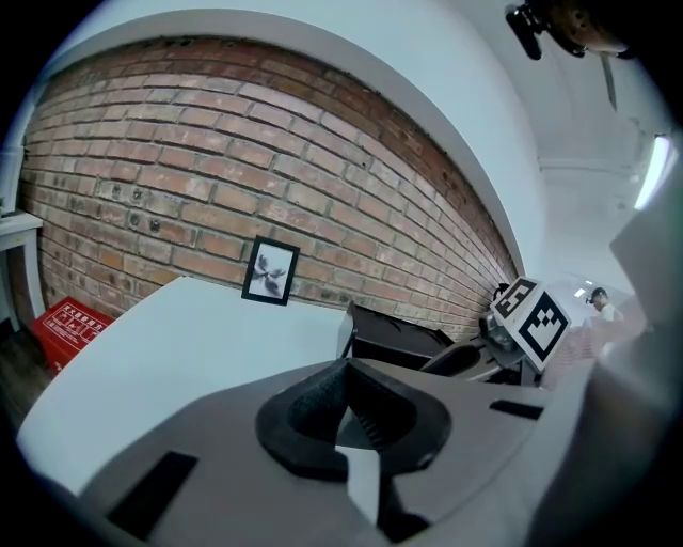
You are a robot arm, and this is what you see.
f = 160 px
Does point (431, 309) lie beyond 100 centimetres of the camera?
No.
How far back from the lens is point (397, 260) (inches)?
Approx. 21.5 inches.
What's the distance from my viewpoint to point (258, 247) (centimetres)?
Approx. 35.1 centimetres.
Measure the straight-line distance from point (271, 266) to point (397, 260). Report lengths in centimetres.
Approx. 40.6 centimetres.
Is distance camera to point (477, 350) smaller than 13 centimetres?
No.
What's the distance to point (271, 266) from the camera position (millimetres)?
Approx. 369 millimetres.
